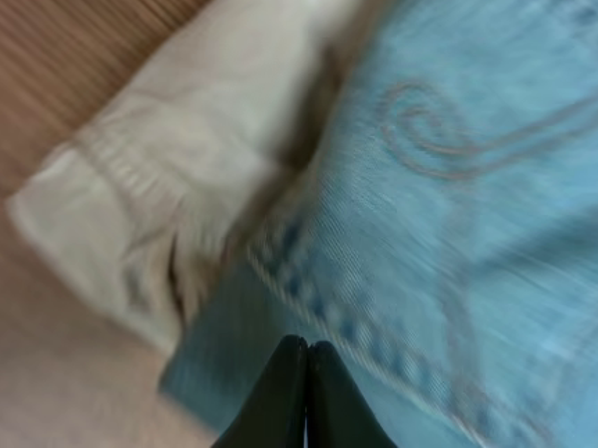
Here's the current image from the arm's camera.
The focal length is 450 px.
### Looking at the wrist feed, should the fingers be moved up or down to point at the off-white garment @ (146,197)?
Up

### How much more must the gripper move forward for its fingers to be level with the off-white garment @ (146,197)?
4.5 centimetres

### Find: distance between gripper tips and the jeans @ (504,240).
8.2 centimetres

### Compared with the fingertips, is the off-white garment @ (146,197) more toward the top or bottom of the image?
Top

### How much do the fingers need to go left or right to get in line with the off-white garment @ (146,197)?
4.6 centimetres to the left

